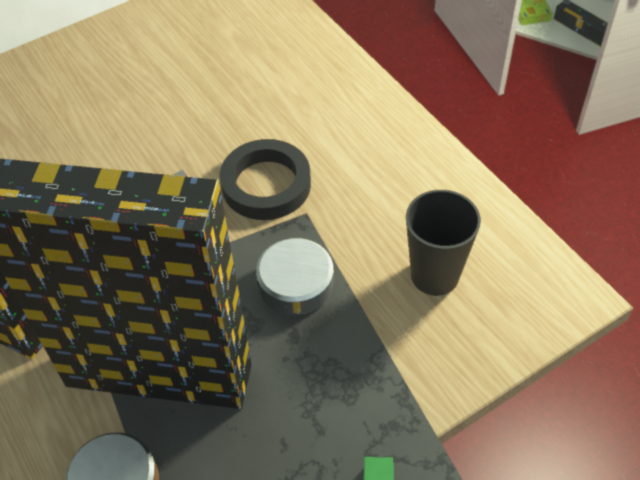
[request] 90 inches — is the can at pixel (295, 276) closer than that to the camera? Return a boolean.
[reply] True
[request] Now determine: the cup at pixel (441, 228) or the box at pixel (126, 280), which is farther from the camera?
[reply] The cup
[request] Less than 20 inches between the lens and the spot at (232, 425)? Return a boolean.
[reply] False
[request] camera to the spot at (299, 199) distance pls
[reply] About 41.6 inches
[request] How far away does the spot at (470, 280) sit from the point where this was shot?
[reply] About 39.4 inches
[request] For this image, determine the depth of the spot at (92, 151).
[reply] About 44.6 inches
